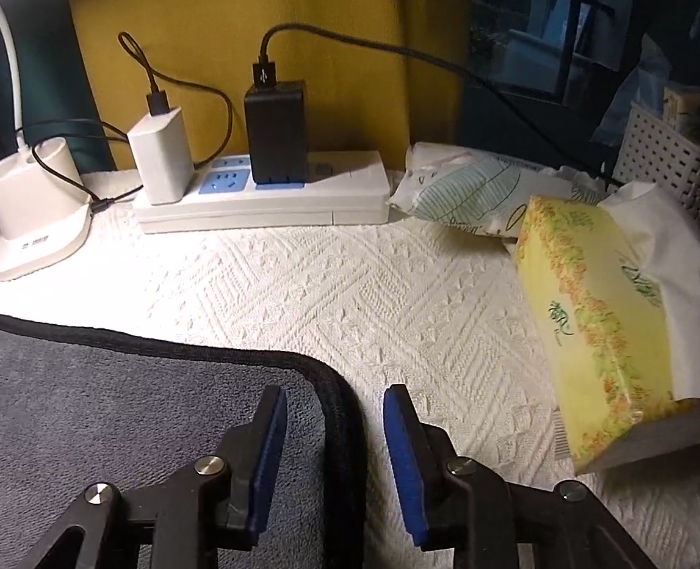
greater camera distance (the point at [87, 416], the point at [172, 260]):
The point at [172, 260].
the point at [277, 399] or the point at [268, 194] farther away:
The point at [268, 194].
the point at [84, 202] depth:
26.4 cm.
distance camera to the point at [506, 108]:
28.3 cm.
